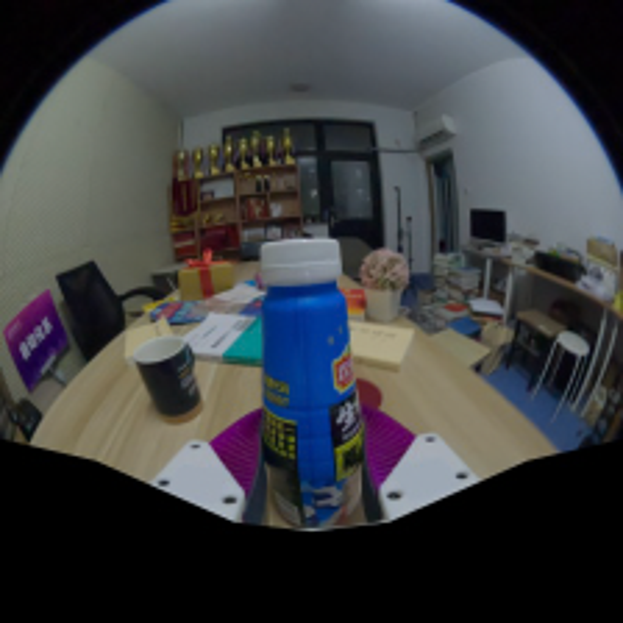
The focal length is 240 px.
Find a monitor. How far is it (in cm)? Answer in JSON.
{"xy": [490, 226], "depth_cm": 185.0}
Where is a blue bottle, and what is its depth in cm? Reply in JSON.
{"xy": [312, 424], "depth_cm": 9.3}
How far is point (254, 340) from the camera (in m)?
0.464
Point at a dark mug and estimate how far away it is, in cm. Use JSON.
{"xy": [165, 365], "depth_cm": 24.6}
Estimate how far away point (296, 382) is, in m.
0.092
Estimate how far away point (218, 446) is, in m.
0.091
